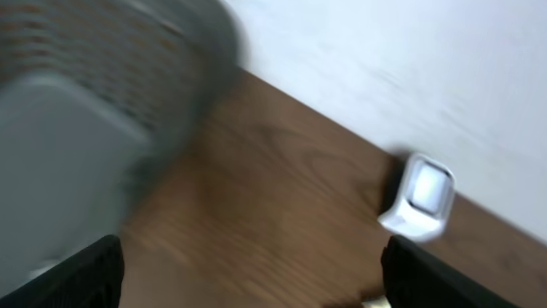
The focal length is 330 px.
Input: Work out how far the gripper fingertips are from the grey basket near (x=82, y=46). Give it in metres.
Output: 0.385 metres.
